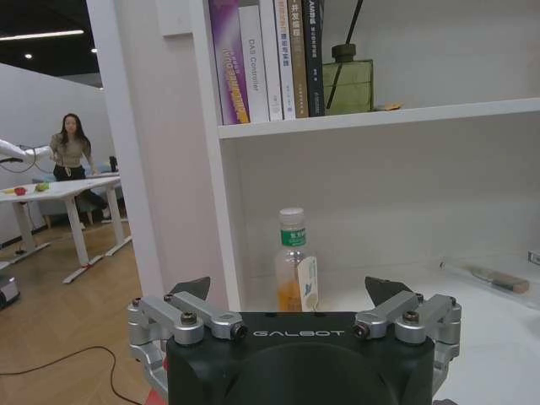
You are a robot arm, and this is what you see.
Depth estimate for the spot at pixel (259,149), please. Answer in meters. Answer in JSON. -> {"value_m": 0.71}
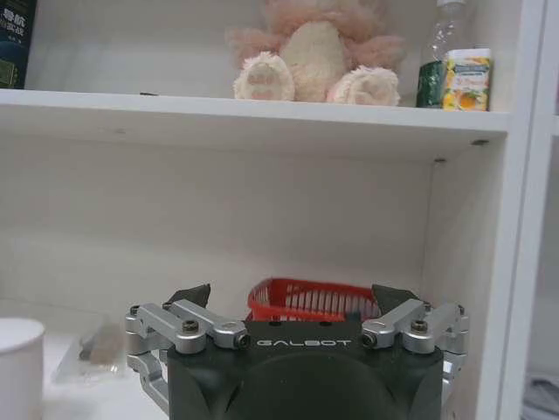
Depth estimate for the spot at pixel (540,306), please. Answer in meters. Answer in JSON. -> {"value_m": 0.54}
